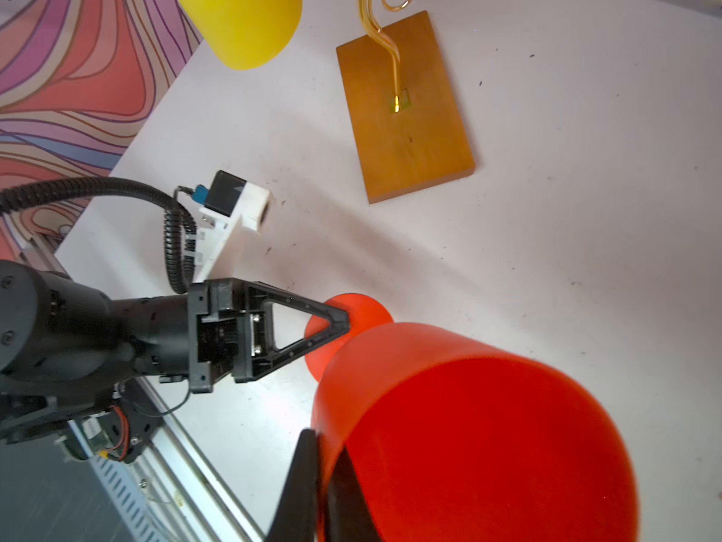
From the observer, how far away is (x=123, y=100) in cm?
47.2

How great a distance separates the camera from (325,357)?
0.782 ft

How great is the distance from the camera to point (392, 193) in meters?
0.366

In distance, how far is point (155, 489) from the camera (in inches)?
13.68

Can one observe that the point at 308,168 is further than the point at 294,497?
Yes

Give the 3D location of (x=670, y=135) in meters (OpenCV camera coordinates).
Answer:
(0.305, -0.128, 0.357)

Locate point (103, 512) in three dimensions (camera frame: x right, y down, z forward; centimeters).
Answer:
(-33.3, 29.5, 34.7)

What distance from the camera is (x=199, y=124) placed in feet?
1.462

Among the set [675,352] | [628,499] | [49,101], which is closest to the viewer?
[628,499]

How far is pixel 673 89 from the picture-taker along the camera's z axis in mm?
365

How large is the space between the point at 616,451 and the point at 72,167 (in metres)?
0.707

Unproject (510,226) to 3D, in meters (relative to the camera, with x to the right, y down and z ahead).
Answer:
(0.158, -0.045, 0.358)

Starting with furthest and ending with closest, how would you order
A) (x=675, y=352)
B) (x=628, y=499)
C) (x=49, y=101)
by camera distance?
1. (x=49, y=101)
2. (x=675, y=352)
3. (x=628, y=499)

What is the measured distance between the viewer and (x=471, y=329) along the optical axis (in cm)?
34.3

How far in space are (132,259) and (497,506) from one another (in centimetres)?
50.7

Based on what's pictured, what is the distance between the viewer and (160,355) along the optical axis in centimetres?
19.2

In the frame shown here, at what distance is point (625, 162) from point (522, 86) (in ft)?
0.431

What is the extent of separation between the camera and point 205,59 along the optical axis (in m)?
0.468

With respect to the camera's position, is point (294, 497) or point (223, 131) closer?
point (294, 497)

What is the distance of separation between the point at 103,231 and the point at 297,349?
1.450 ft

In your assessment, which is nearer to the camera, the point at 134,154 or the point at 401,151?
the point at 401,151

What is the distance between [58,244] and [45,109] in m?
0.219

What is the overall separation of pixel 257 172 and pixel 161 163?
17.4 cm
